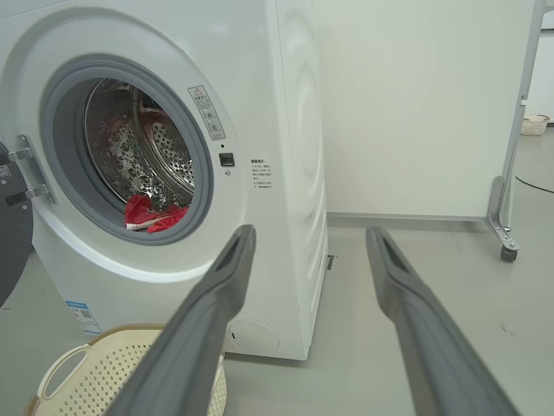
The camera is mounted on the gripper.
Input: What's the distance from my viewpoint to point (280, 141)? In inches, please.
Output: 16.3 in.
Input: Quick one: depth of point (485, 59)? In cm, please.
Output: 76.7 cm.
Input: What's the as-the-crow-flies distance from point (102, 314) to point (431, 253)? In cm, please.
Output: 99.2 cm.
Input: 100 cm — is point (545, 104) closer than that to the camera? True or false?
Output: False.
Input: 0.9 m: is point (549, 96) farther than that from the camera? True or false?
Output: True.
